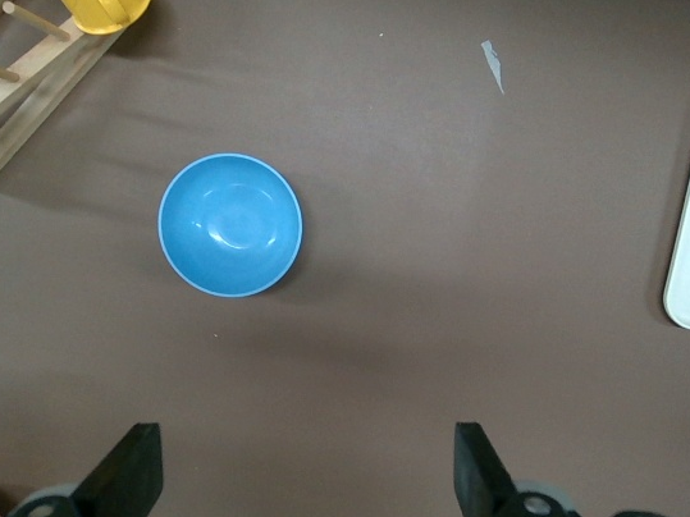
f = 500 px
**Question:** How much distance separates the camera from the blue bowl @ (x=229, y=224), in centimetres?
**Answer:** I'd say 50.0 cm.

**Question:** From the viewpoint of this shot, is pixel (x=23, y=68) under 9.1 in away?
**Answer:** no

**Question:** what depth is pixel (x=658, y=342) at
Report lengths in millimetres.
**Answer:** The camera is 531 mm from pixel (x=658, y=342).

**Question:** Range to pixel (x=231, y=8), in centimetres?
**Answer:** 48.5 cm, roughly.

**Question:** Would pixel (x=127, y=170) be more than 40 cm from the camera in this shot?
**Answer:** yes

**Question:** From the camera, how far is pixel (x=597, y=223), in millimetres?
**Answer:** I'd say 514 mm.

